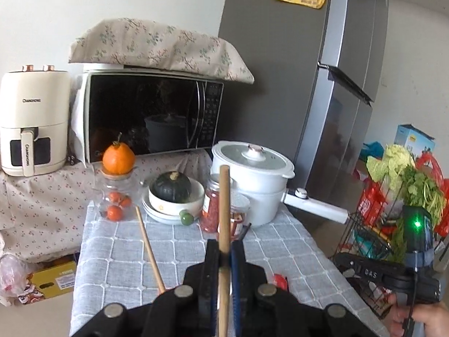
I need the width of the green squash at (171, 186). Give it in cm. 10.0 cm
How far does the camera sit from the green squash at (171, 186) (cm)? 56.2 cm
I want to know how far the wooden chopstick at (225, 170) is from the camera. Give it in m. 0.147 m
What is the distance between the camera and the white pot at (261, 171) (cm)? 53.6 cm
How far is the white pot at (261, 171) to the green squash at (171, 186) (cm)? 22.7 cm
